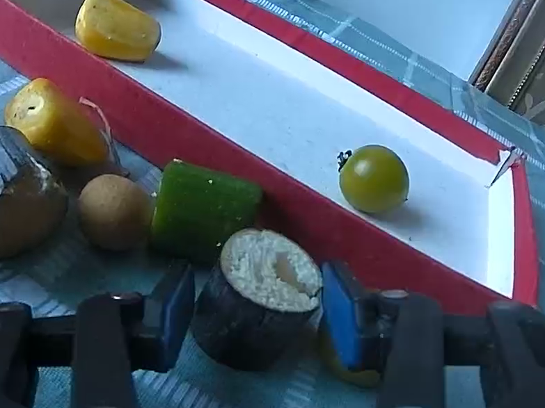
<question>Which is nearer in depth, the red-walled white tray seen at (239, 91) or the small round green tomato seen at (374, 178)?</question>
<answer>the small round green tomato</answer>
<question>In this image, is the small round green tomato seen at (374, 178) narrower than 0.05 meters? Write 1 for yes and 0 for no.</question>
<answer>1</answer>
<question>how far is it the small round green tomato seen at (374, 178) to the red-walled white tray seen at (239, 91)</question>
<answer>The distance is about 111 millimeters.</answer>
